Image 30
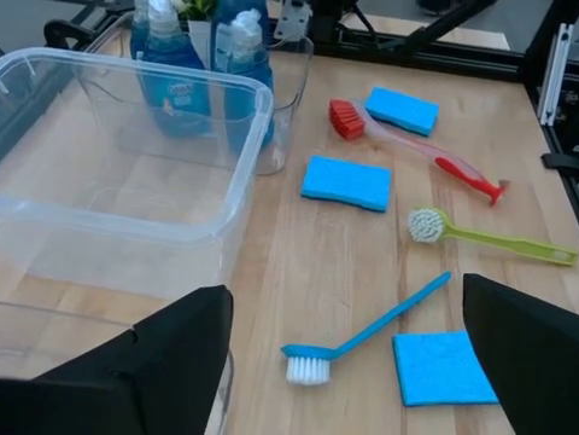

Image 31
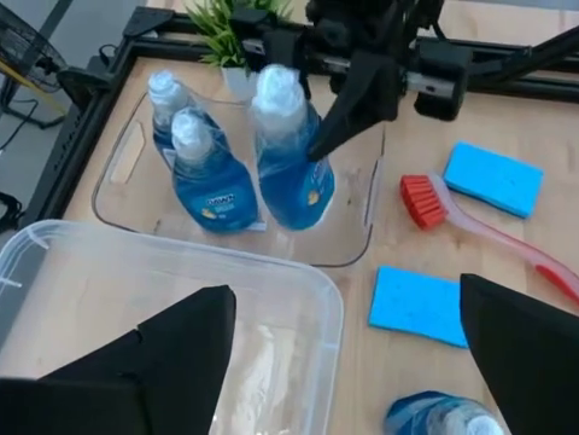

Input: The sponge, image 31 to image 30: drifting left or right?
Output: left
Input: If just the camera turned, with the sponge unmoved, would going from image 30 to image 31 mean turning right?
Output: no
